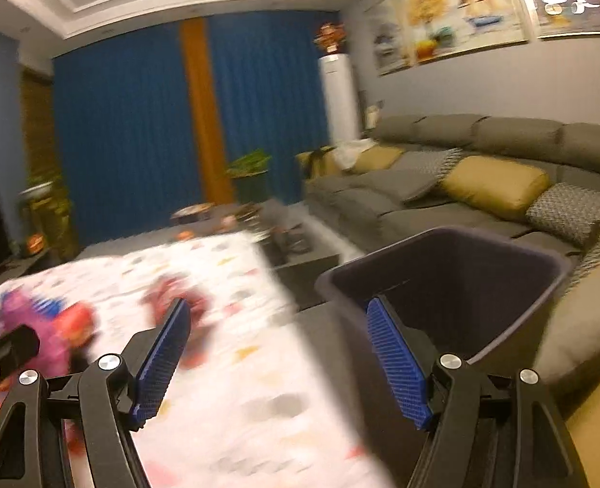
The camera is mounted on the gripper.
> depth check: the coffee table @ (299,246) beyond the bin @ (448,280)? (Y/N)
Y
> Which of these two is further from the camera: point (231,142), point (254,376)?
Point (231,142)
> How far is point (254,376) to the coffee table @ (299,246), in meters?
Approximately 0.9 m
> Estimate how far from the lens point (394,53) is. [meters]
Approximately 2.3 m
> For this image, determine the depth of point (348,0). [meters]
Approximately 2.6 m
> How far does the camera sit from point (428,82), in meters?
Approximately 2.1 m
